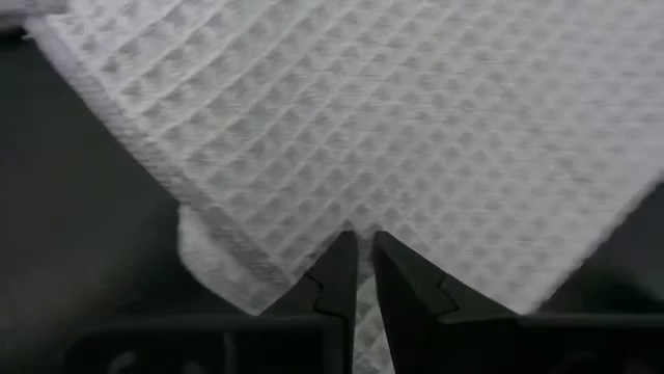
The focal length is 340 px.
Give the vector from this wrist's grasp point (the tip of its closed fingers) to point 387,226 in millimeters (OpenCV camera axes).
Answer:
(7, -7, 2)

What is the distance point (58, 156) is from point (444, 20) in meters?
0.131

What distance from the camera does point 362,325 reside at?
0.362ft

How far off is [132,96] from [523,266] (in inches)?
5.49

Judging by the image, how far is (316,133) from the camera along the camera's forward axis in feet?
0.349

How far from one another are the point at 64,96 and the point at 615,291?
8.03 inches

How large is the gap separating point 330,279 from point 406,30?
0.285ft

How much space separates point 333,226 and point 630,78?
124mm

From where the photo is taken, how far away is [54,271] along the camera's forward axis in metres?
0.103

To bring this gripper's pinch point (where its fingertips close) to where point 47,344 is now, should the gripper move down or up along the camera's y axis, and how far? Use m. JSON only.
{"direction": "down", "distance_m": 0.030}

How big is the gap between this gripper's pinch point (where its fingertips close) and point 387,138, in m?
0.037

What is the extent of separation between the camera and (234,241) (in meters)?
0.101

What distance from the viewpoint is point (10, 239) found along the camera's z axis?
10.1 cm

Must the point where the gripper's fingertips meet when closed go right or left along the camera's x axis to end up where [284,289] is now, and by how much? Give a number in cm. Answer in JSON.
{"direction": "left", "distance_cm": 2.6}

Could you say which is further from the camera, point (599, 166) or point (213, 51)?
point (599, 166)

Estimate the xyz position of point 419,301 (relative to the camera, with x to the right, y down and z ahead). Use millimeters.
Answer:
(16, 21, 64)

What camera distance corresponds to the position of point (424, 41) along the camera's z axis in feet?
0.370

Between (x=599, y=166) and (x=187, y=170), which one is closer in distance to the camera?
(x=187, y=170)

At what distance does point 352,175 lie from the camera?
0.356ft

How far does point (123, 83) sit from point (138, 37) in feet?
0.045

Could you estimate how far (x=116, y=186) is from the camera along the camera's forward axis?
4.05 inches

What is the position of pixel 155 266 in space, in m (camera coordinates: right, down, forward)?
(-0.058, 0.025, 0.108)

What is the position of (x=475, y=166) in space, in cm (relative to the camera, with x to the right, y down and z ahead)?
(4.9, -0.8, 11.7)

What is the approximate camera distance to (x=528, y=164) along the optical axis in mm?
121
